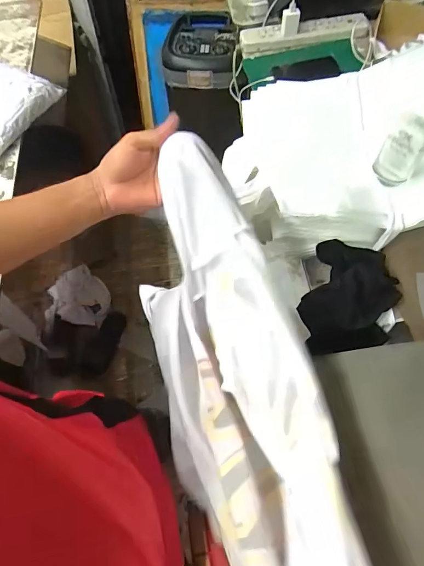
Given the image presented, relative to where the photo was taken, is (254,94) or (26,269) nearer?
(254,94)

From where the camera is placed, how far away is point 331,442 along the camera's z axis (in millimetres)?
370

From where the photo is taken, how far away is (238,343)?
479mm

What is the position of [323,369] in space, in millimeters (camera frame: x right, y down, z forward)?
(152, 118, 503)

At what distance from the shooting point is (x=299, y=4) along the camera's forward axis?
90.7 cm

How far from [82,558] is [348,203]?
526 millimetres

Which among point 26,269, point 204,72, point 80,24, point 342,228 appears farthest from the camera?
point 26,269

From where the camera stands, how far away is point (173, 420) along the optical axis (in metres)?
0.564

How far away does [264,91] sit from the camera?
0.688 m

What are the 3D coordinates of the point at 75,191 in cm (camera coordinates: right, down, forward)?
(-16.0, -10.8, 43.2)

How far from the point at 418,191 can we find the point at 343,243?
0.483 feet

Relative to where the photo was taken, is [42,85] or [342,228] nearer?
[342,228]

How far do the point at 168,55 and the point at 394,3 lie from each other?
0.647 meters

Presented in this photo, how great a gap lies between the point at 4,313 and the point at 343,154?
3.127 feet

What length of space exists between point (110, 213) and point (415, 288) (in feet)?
1.761

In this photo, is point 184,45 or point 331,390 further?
point 184,45

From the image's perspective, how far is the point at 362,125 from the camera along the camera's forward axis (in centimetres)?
75.0

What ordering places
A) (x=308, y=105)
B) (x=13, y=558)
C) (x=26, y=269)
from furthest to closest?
1. (x=26, y=269)
2. (x=308, y=105)
3. (x=13, y=558)

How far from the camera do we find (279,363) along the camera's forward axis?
18.75 inches

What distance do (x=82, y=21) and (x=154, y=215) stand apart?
747 millimetres

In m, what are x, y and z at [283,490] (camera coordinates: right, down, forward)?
(0.088, 0.256, 0.455)

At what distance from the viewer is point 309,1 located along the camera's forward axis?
90.8 cm

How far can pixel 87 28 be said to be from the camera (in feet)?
4.497
